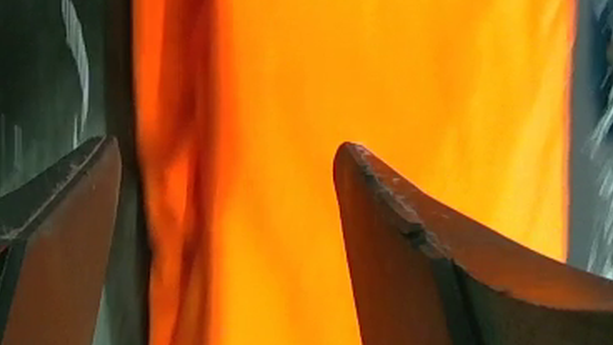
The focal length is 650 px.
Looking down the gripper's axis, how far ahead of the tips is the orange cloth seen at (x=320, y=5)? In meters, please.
Approx. 0.069 meters.
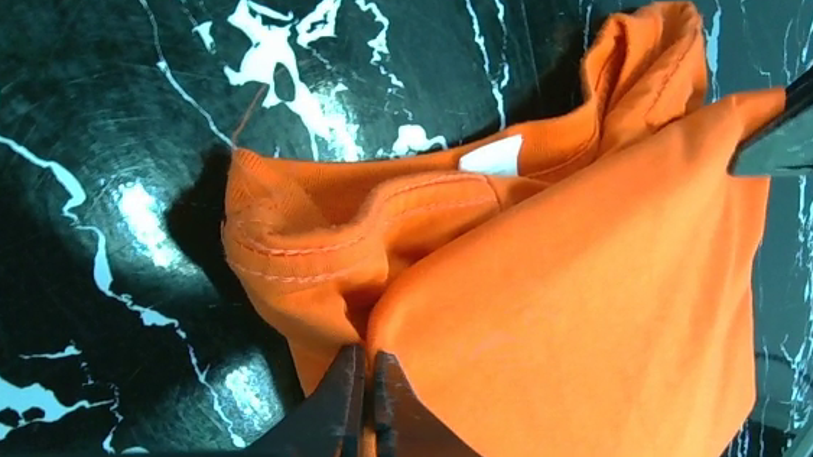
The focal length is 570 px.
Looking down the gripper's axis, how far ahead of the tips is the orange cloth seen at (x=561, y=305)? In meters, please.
Approx. 0.032 meters.
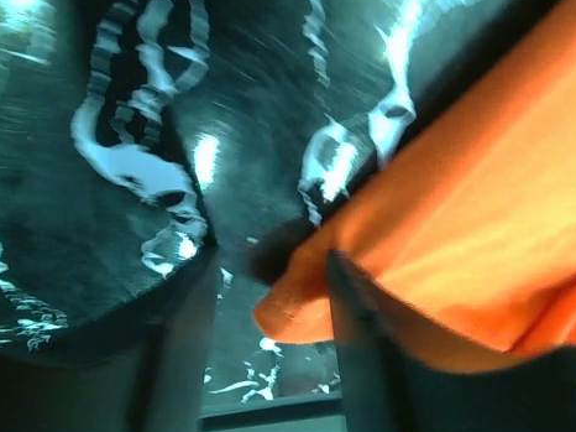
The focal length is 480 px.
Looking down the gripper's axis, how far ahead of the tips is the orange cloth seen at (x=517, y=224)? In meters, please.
Approx. 0.010 meters.
